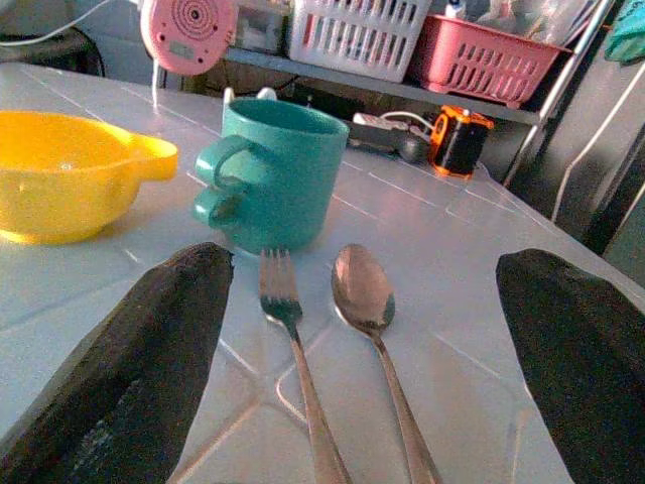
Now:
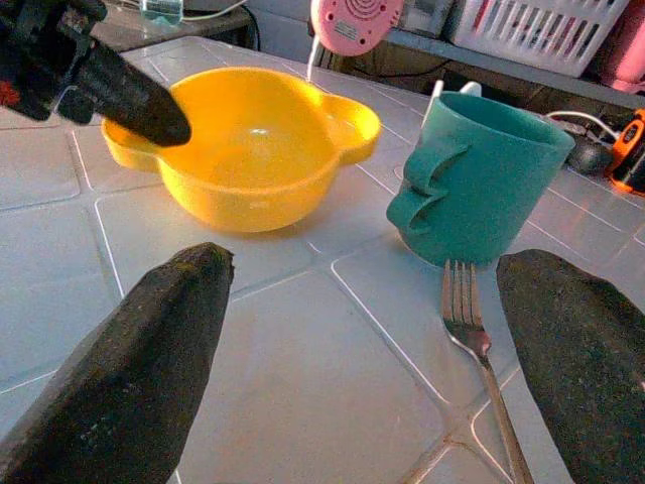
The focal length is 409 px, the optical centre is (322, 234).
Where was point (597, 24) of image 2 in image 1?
[404, 37]
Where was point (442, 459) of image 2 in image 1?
[245, 419]
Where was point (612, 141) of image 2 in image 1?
[430, 134]
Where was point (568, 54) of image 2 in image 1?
[388, 63]
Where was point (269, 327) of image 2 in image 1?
[74, 338]
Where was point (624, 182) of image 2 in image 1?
[442, 166]
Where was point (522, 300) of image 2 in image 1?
on the gripper
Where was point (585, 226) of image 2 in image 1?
[406, 206]
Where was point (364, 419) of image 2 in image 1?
hidden
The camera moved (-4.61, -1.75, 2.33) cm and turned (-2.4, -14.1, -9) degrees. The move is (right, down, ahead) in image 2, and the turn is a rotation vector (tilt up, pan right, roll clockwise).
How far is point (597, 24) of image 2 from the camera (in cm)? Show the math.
Same point in image 1: (404, 37)
Lens distortion: small
With the camera's turn undone = (404, 37) rotated by (2.4, 14.1, 9) degrees = (556, 21)
Shift in x = 556 - 597 = -41 px
Pixels from centre = 556 - 322 = 234 px
Depth = (focal length * move right - pixels from centre * move ahead) / shift = (409 * (-4.61) - 234 * 2.33) / (-41) = (-1885.49 - 545.22) / (-41) = -2430.71 / (-41) = 59.3 cm
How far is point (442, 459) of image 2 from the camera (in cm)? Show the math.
Same point in image 1: (245, 419)
Lens distortion: small
With the camera's turn undone = (245, 419) rotated by (2.4, 14.1, 9) degrees = (321, 389)
Shift in x = 321 - 442 = -121 px
Pixels from centre = 321 - 322 = -1 px
Depth = (focal length * move right - pixels from centre * move ahead) / shift = (409 * (-4.61) - (-1) * 2.33) / (-121) = (-1885.49 - (-2.33)) / (-121) = -1883.16 / (-121) = 15.6 cm
